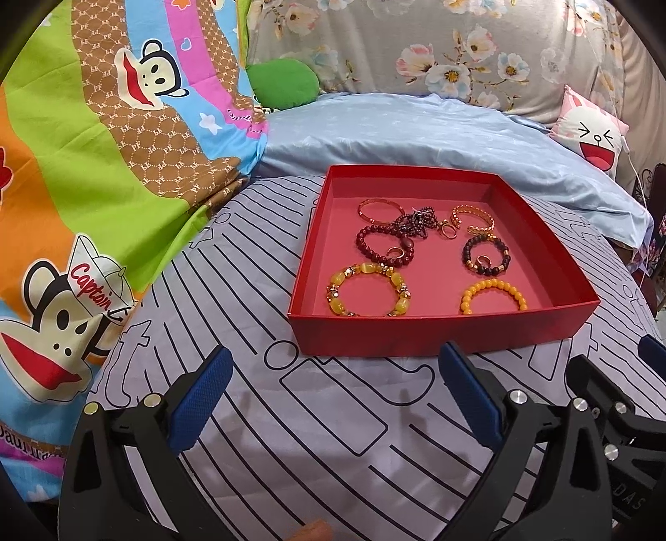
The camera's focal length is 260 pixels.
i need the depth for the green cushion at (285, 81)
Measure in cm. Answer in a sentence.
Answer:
I'd say 83.6 centimeters.
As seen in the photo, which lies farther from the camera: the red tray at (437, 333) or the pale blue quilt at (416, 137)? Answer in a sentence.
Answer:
The pale blue quilt lies farther out.
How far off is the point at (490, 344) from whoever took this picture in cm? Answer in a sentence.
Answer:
It's roughly 15.2 centimeters from the lens.
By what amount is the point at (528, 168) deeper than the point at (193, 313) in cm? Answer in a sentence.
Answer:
The point at (528, 168) sits 17.9 centimeters further back.
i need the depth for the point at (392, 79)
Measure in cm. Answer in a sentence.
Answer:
Its depth is about 91.6 centimeters.
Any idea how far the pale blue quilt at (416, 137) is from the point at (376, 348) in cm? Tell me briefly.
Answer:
Just about 46.3 centimeters.
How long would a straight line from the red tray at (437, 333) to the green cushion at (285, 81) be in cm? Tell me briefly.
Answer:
About 110.3 centimeters.
